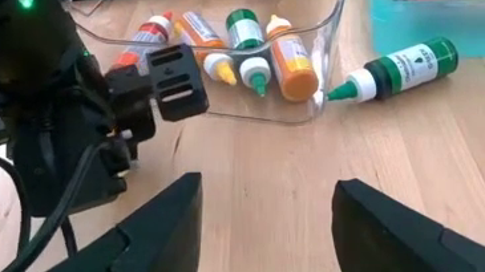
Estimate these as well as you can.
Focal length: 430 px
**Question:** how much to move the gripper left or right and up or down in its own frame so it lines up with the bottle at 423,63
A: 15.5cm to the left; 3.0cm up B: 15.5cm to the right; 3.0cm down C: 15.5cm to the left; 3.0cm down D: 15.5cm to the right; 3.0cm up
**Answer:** B

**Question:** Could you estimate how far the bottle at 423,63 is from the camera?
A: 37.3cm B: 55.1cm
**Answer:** A

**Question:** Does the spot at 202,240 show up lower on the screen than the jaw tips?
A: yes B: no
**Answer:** A

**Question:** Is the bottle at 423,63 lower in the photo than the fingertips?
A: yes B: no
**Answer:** B

